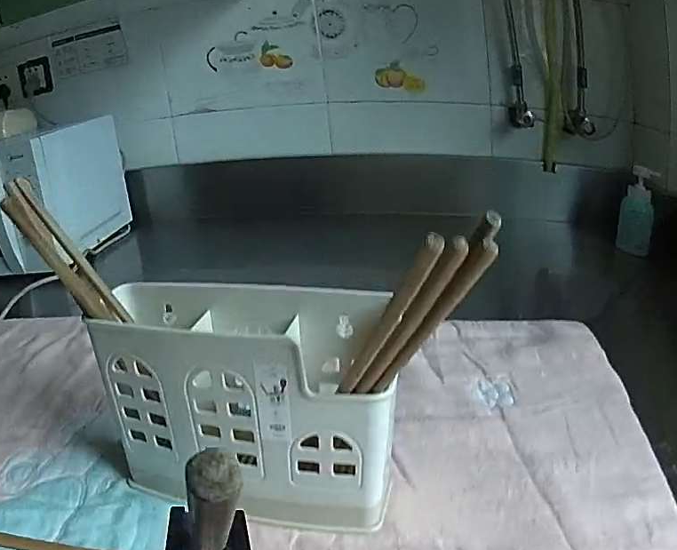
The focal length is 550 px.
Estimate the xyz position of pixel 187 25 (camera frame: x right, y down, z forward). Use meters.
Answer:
(-0.275, -0.532, 1.031)

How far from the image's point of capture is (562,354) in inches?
21.09

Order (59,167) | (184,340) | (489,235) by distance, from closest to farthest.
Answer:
(489,235)
(184,340)
(59,167)

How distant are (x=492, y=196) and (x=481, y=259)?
3.112 ft

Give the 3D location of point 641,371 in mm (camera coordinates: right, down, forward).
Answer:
(349, 86, 547)

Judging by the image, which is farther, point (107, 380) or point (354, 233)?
point (354, 233)

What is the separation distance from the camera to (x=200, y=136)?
112.0 centimetres

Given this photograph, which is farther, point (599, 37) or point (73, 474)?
point (599, 37)

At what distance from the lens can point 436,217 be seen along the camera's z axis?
3.607 feet

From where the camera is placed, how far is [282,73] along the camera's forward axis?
1.07 meters

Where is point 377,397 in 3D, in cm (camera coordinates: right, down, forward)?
(2.2, 6.6, 29.5)

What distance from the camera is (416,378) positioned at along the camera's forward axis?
507 millimetres

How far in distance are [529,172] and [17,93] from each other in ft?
3.74

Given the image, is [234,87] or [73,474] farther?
[234,87]

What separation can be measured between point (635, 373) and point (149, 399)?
1.666ft

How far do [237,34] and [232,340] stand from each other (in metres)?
0.93

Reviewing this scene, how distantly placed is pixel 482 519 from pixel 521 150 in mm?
900

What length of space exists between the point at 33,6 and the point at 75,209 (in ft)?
1.25

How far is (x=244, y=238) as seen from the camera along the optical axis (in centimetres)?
99.2

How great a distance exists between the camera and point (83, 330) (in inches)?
24.56

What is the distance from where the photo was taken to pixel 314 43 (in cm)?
104.1

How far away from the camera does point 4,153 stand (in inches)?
30.36

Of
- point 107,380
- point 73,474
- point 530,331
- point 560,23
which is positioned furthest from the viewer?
point 560,23
